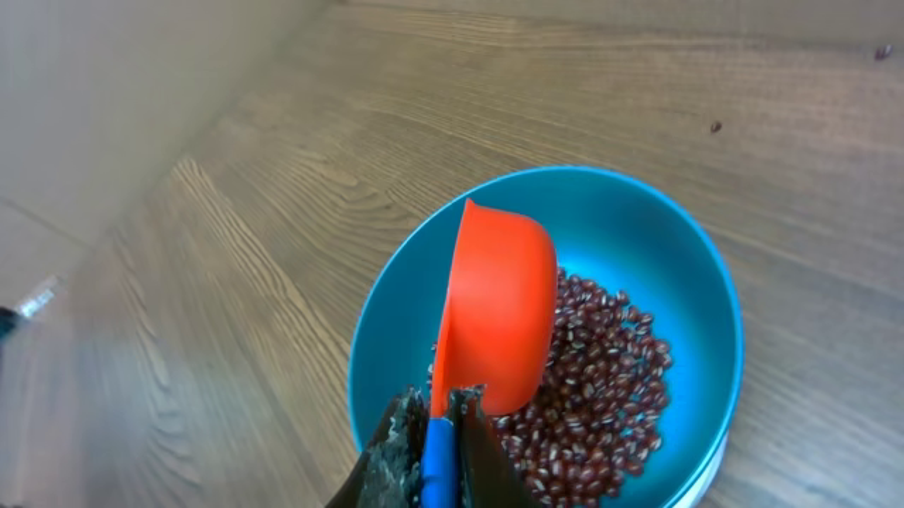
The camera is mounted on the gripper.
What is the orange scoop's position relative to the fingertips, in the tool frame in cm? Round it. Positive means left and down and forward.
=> (-1, -1, 3)
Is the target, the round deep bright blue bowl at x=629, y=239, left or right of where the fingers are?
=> right
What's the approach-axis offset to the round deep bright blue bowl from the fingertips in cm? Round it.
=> 13
